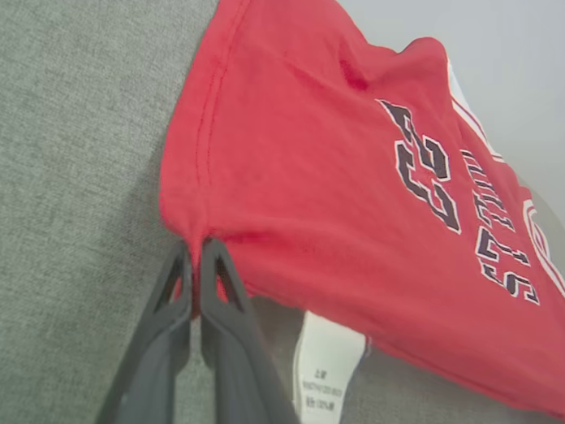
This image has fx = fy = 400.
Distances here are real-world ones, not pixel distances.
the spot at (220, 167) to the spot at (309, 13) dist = 15.7cm
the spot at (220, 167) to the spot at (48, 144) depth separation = 4.0cm
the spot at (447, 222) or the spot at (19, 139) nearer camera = the spot at (19, 139)
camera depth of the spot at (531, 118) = 79.5cm
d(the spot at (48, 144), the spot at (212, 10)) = 15.2cm
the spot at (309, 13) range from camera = 27.1cm
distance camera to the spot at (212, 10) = 23.8cm
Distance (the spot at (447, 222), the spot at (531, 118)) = 62.1cm
